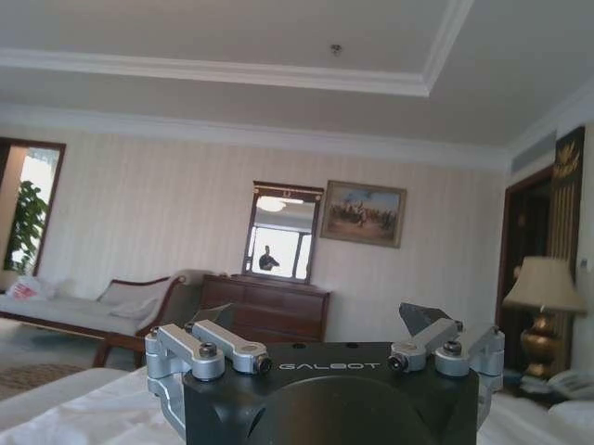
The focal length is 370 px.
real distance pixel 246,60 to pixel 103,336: 8.5 ft
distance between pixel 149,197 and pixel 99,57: 4.8 ft
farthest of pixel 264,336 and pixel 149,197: pixel 149,197
